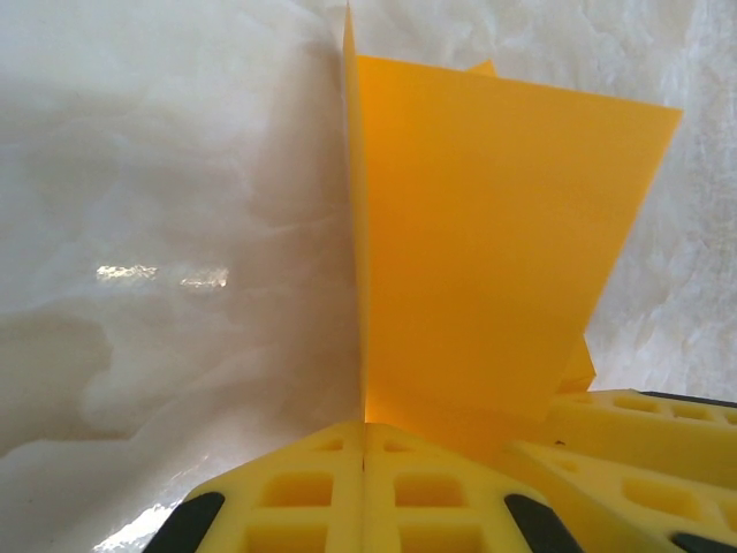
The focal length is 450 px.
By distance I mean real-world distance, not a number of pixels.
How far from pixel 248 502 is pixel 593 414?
0.255 feet

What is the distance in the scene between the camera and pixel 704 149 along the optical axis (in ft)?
0.934

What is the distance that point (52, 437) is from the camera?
0.271 ft

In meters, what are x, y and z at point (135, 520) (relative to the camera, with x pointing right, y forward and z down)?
(-0.047, 0.092, 0.049)

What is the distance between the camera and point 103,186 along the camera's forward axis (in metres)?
0.085

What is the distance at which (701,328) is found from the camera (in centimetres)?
30.0

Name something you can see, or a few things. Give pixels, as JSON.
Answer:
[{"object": "paper plane", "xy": [495, 254]}]

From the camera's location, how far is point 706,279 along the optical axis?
30.1 centimetres

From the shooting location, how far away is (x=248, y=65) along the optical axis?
10.1 centimetres

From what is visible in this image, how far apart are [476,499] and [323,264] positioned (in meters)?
0.069

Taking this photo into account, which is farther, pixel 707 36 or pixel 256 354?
pixel 707 36

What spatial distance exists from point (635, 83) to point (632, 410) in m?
0.191

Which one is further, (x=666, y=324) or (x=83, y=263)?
(x=666, y=324)

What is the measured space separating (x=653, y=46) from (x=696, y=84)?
0.214 ft

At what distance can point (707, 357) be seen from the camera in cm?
31.2

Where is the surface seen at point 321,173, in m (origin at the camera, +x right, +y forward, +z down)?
(-0.010, 0.115, -0.027)

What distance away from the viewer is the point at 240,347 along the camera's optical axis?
0.104 metres

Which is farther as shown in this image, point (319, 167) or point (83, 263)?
point (319, 167)
